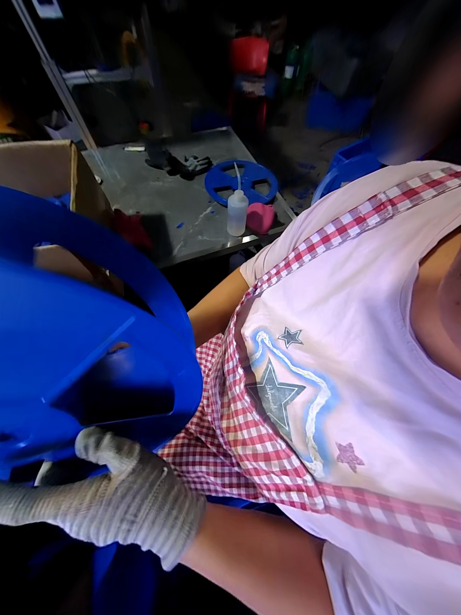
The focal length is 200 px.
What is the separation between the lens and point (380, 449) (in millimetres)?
142

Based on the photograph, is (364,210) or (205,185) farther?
(205,185)

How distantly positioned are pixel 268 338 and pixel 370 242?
12.9 centimetres

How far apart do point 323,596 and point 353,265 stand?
0.316 metres

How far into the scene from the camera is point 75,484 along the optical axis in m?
0.169

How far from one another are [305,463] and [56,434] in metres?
0.224

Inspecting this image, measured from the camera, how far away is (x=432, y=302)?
0.430 ft

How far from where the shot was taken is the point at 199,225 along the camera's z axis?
805mm

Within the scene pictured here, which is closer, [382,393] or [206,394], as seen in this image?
[382,393]

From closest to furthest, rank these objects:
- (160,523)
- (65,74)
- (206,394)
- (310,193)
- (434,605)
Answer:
(434,605) → (160,523) → (206,394) → (65,74) → (310,193)

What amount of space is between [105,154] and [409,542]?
1368mm

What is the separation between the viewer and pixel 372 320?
15.2 cm

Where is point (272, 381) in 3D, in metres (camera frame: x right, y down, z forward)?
(0.047, 0.082, 0.218)

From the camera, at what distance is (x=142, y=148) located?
995 millimetres

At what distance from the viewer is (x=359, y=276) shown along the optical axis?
0.539 feet

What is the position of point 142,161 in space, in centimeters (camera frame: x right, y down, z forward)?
(-43.5, -71.9, 97.3)

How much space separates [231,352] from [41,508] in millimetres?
202

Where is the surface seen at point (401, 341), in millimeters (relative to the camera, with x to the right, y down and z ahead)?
(118, 24, 136)

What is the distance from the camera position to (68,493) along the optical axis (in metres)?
0.162

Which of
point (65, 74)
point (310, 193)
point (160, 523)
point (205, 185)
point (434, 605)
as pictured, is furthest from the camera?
point (310, 193)

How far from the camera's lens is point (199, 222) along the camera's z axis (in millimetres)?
811

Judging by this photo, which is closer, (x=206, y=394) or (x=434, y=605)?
(x=434, y=605)

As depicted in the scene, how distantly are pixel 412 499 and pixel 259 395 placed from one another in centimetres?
12.8
